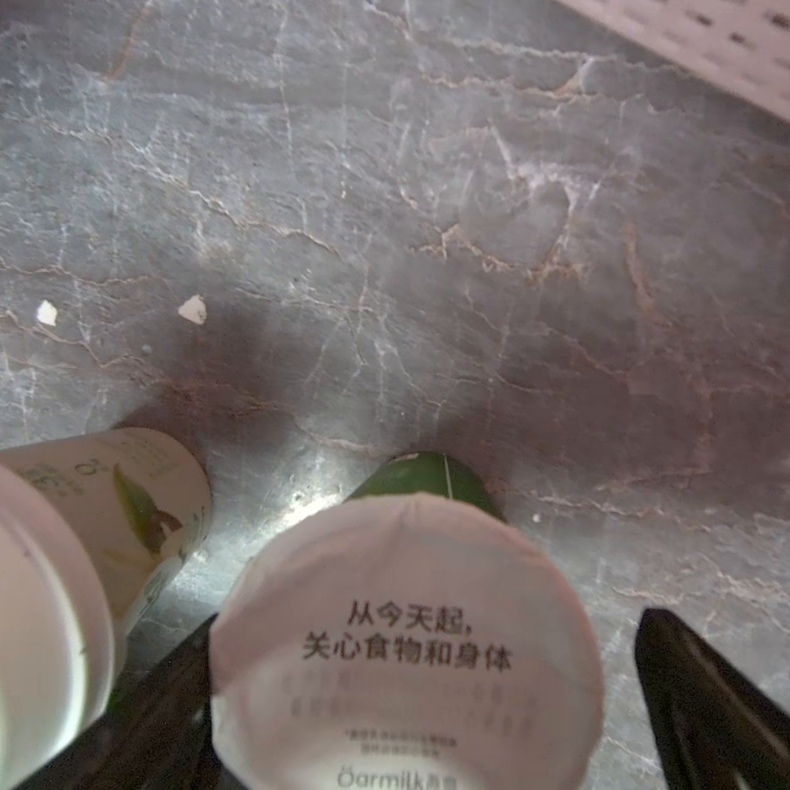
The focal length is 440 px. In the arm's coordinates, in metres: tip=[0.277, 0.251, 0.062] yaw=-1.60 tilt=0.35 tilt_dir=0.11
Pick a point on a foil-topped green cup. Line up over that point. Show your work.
Foil-topped green cup: pixel (405, 656)
Where the gripper would land: (436, 640)
Offset right in the image ≈ -0.005 m
Offset up in the image ≈ 0.007 m, ignoring height (the point only appears below the landing spot because of the viewpoint)
Image right, in the arm's axes = (cos(yaw), sin(yaw)) = (cos(-1.60), sin(-1.60)) = (-0.029, -1.000)
Image up, in the arm's axes = (-sin(yaw), cos(yaw)) = (1.000, -0.029)
Move = offset right × image right + offset up × image up = -0.005 × (-0.029, -1.000) + 0.007 × (1.000, -0.029) = (0.007, 0.005) m
New position = tip + move = (0.277, 0.251) + (0.007, 0.005) = (0.284, 0.256) m
Distance to move = √(0.007² + 0.005²) = 0.009 m
Lined up already (within 0.02 m)? 0.009 < 0.02, so yes
